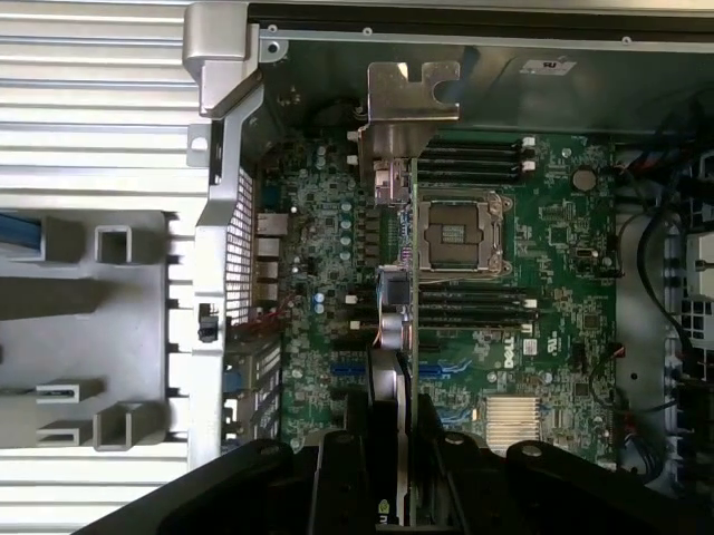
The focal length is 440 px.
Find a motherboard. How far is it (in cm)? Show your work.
Pixel: (517, 311)
Opposite edges: (270, 291), (614, 299)
Apparent span = sqrt((614 - 270)**2 + (299 - 291)**2) = 344 px
True span ~ 29.3 cm
Depth = focal length * true span / apparent span = 440 * 29.3 / 344 = 37.5 cm
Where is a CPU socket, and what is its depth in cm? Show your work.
Pixel: (460, 222)
Opposite edges: (464, 271), (465, 192)
Apparent span = sqrt((465 - 464)**2 + (271 - 192)**2) = 79 px
True span ~ 6.7 cm
Depth = focal length * true span / apparent span = 440 * 6.7 / 79 = 37.3 cm
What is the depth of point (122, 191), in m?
0.396
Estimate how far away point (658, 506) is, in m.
0.084
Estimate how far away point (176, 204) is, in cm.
39.6
